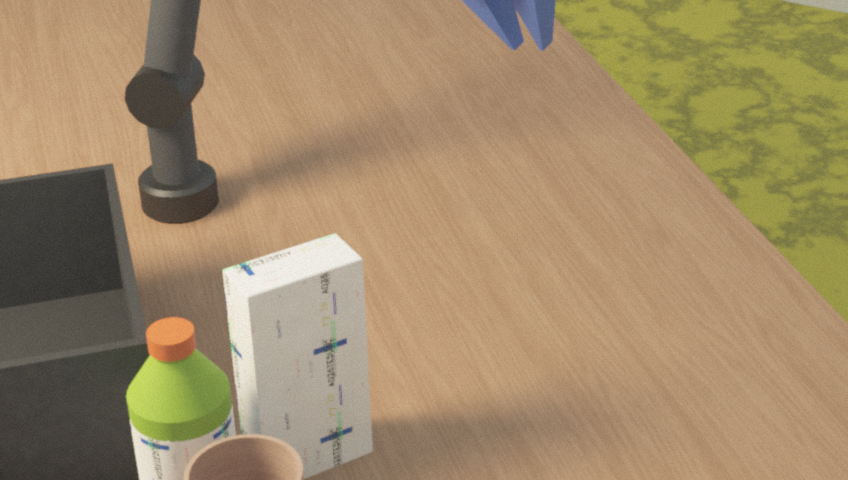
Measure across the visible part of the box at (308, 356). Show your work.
True span ≈ 9.2 cm
Edges: (234, 365), (367, 350)
Span in pixels = √((367 − 234)² + (365 − 350)²) = 134 px
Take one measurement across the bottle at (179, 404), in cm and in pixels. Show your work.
True span ≈ 9.4 cm
Edges: (166, 318), (189, 461)
Span in pixels = √((189 − 166)² + (461 − 318)²) = 145 px
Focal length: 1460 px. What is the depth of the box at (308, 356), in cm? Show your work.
Distance from the camera = focal length × true span ÷ span in pixels = 1460 × 9.2 ÷ 134 = 100.2 cm
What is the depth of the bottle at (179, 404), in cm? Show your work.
Distance from the camera = focal length × true span ÷ span in pixels = 1460 × 9.4 ÷ 145 = 94.6 cm
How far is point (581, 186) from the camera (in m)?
1.382
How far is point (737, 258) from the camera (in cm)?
127.1
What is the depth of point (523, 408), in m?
1.102
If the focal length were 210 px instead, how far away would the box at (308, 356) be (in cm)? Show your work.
Distance from the camera = focal length × true span ÷ span in pixels = 210 × 9.2 ÷ 134 = 14.4 cm
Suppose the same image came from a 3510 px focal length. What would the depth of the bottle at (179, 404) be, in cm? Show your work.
Distance from the camera = focal length × true span ÷ span in pixels = 3510 × 9.4 ÷ 145 = 227.5 cm
